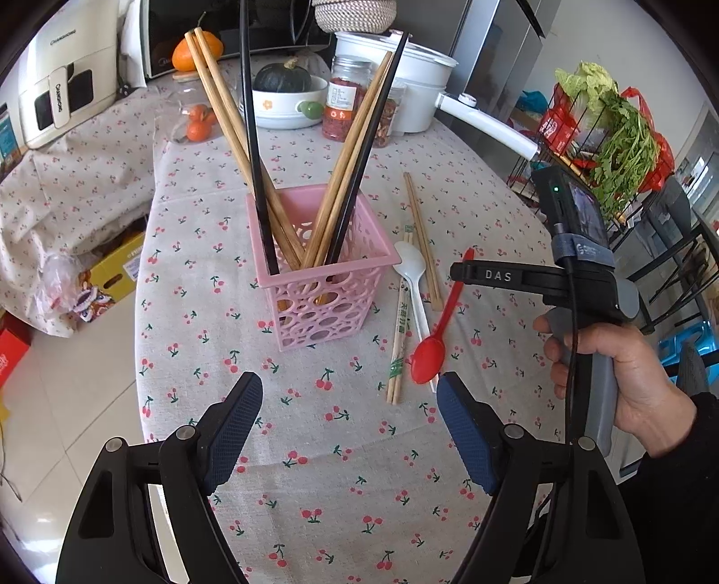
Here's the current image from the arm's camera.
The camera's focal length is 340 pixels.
1. What's the camera's distance to the spot at (499,335)?
Options: 107.5 cm | 52.8 cm | 25.9 cm
25.9 cm
2. Find the difference in distance from the camera, the spot at (414,191) versus the spot at (418,348).
Options: 53.7 cm | 26.7 cm | 6.6 cm | 13.3 cm
13.3 cm
3. The spot at (297,387) or the spot at (148,174): which one is farther away from the camera?
Options: the spot at (148,174) | the spot at (297,387)
the spot at (148,174)
4. camera to the spot at (577,281) distance pls
Options: 13.5 cm | 26.9 cm
13.5 cm
5. Tell me how far into the scene the spot at (361,230) sits, measured from the camera.
Options: 34.7 cm | 18.0 cm | 67.2 cm
18.0 cm
